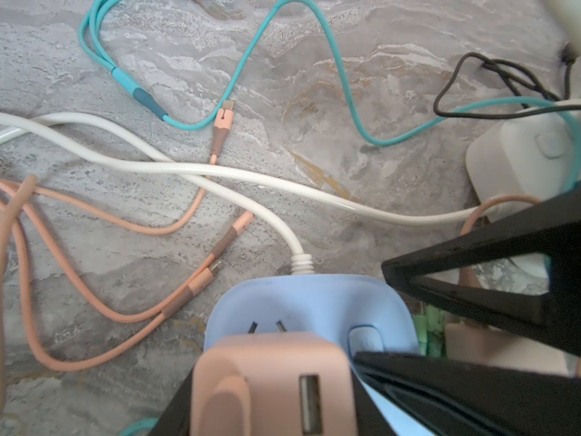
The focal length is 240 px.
Input: Compared to the spot at x=517, y=305, how much farther from the lens is the spot at x=246, y=150 in centimeters?
Output: 4.9 cm
Input: Compared to the spot at x=305, y=265, how much farther from the lens is the spot at x=271, y=238 in centimeters?
Output: 2.2 cm
Input: Is the spot at x=131, y=388 or is the spot at x=525, y=233 the farther one from the camera?
Output: The spot at x=131, y=388
